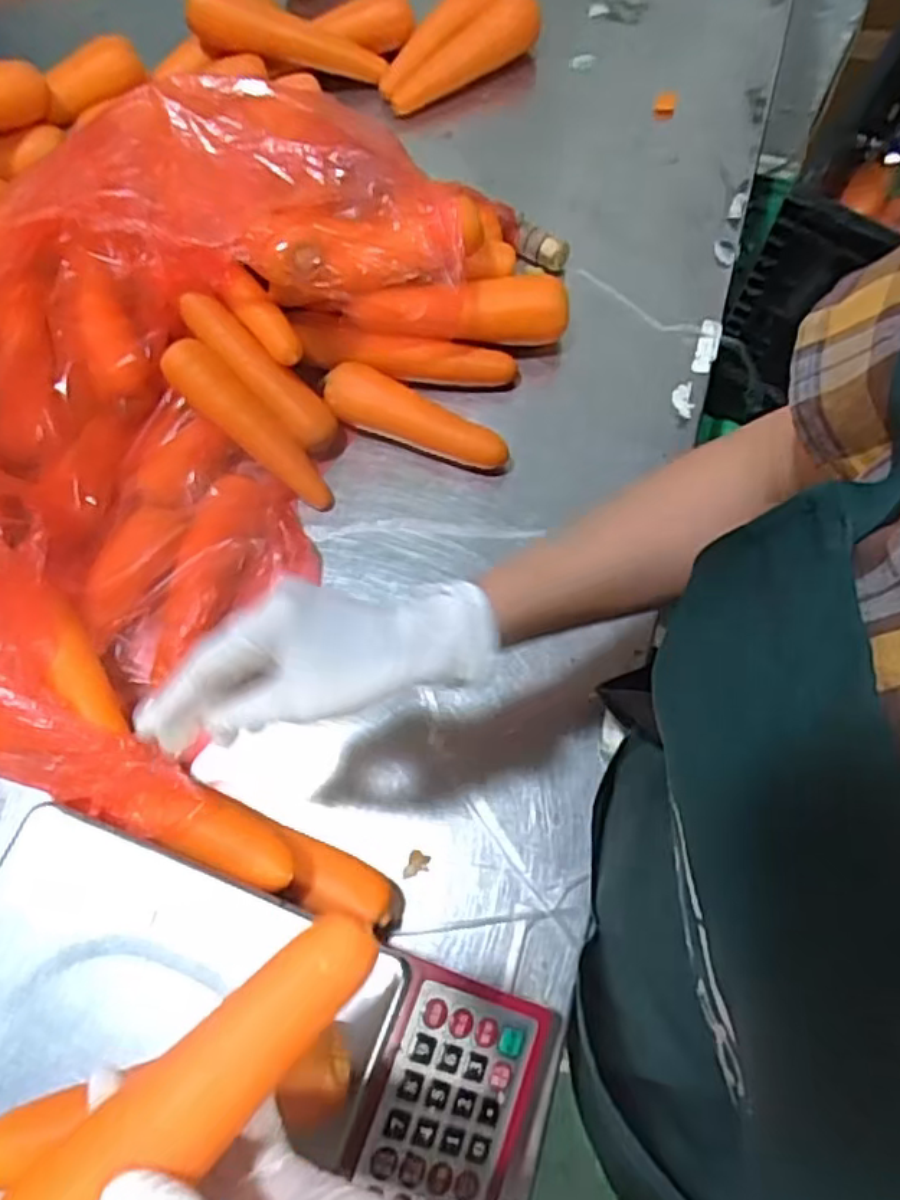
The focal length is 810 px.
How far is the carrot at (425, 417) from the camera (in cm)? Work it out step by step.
Opposite edges: (323, 378), (505, 469)
Physical size ~ 15.9 cm
Apparent size = sqrt((505 - 323)**2 + (469 - 378)**2) = 203 px
Depth = focal length * physical size / apparent size = 810 * 15.9 / 203 = 63.4 cm
